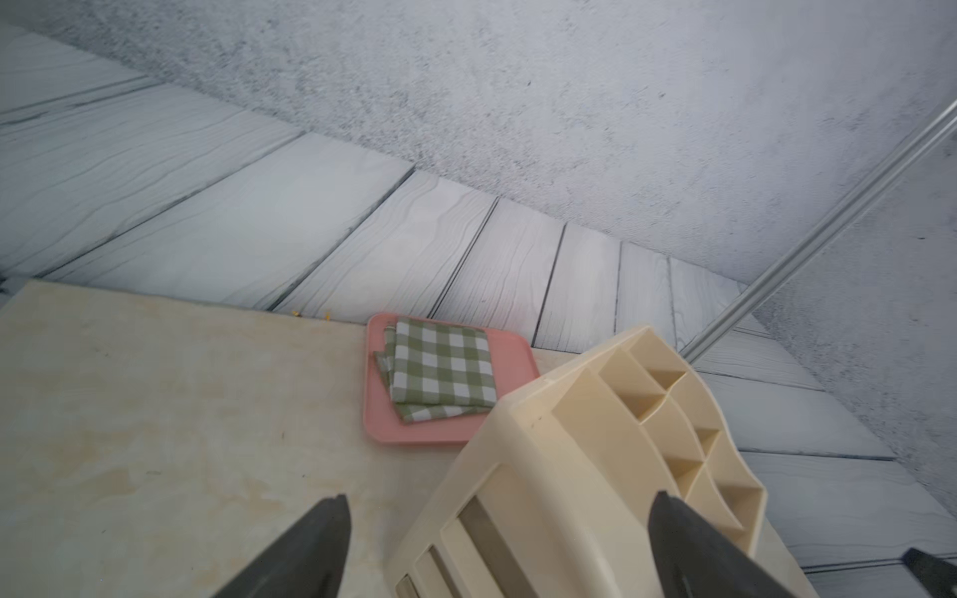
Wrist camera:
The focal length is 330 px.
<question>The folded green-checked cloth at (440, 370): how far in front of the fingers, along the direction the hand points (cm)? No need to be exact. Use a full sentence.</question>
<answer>In the pointing direction, the distance still to close between the jaws and the folded green-checked cloth at (440, 370) is 36 cm.</answer>
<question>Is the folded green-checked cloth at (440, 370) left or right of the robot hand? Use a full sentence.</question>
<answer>To center on the folded green-checked cloth at (440, 370), the arm must translate left.</answer>
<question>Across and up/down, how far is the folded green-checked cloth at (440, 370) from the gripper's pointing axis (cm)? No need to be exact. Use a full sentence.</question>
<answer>Move the gripper 7 cm to the left and 21 cm down.</answer>
